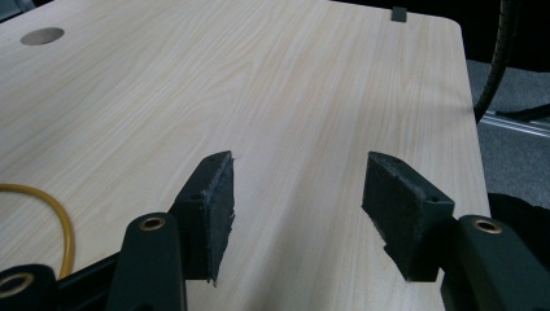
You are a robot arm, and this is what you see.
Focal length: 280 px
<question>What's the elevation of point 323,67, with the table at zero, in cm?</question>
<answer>~0.0 centimeters.</answer>
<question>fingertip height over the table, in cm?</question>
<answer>~8.6 centimeters.</answer>
